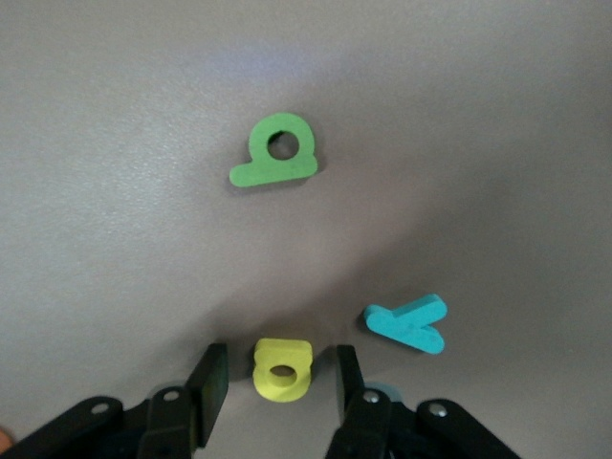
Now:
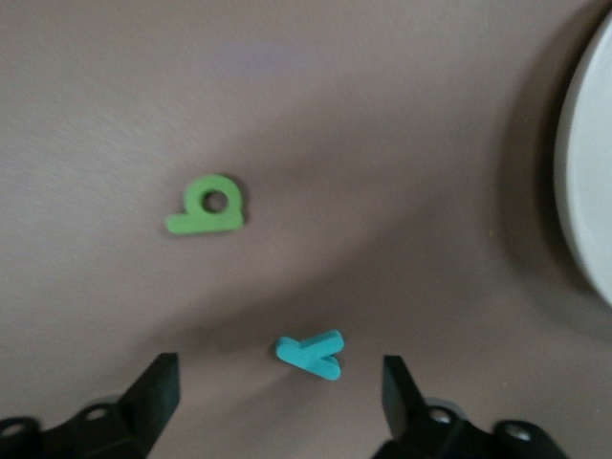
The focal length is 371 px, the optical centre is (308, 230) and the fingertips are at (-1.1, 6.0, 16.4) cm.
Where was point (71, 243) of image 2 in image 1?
[129, 209]
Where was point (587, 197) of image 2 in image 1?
out of view
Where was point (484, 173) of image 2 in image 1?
out of view
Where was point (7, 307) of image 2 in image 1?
[73, 284]
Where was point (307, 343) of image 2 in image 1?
[401, 311]
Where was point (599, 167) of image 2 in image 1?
out of view
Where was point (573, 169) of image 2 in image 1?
out of view
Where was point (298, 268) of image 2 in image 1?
[386, 221]
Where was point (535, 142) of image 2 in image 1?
out of view
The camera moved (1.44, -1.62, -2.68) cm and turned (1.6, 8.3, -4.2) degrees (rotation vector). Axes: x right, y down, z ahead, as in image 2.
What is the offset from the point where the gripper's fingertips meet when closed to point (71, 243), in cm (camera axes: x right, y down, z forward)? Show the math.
In image 1: (129, 209)
Lens distortion: small
Without the rotation = (129, 209) rotated by (-1.6, -8.3, 4.2) degrees = (60, 202)
Disparity in y = 202 - 243 = -41 px
Pixels from centre = 202 - 230 = -28 px
Depth = (focal length * move down - pixels from centre * move ahead) / disparity = (371 * (-1.62) - (-28) * (-2.68)) / (-41) = (-601.02 - 75.04) / (-41) = -676.06 / (-41) = 16.5 cm
Right of the camera: about -10.7 cm
Down from the camera: about 0.6 cm
Offset = (right, down, depth) - fingertips = (-10.7, 0.6, 16.5) - (-1.1, 6.0, 16.4) = (-9.6, -5.4, 0.1) cm
If I closed now, would that point be between the fingertips? no
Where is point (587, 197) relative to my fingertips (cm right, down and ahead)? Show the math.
In image 1: out of view, so can't triangulate
Depth by eye: about 18.2 cm
Right of the camera: about 13.9 cm
Down from the camera: about -1.7 cm
Offset = (right, down, depth) - fingertips = (13.9, -1.7, 18.2) - (-1.1, 6.0, 16.4) = (15.0, -7.7, 1.8) cm
If I closed now, would that point be between the fingertips? no
